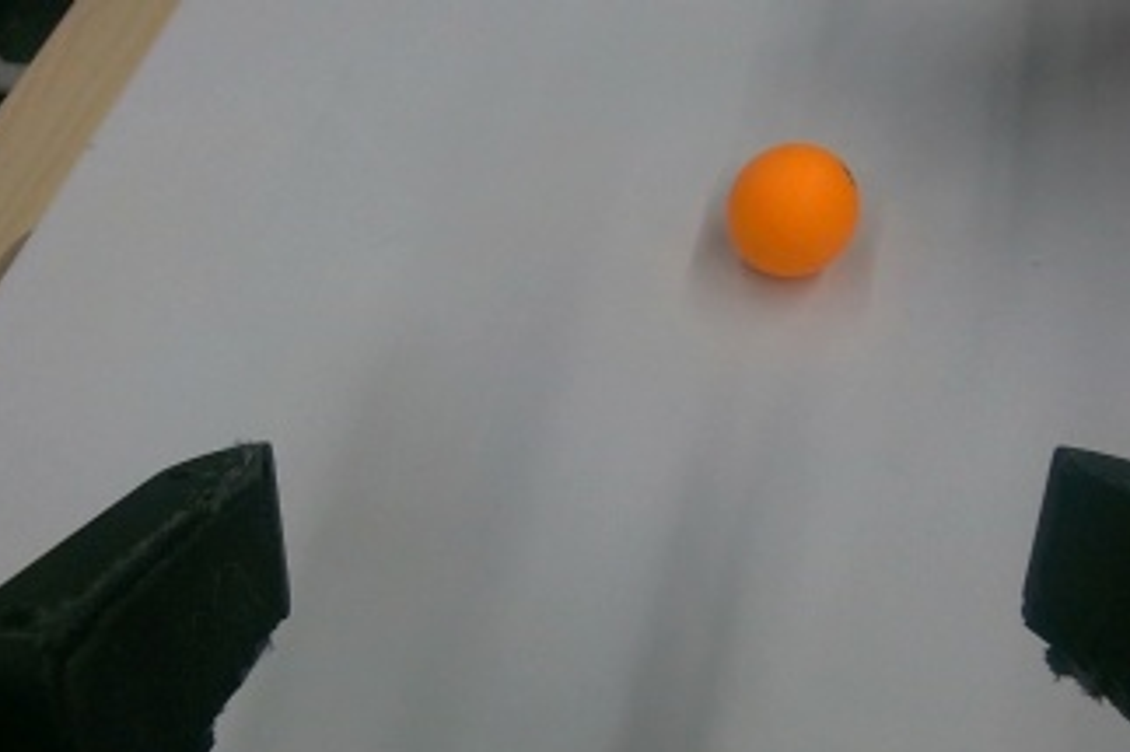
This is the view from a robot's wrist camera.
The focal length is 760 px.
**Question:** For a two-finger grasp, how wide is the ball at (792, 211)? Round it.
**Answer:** ~4cm

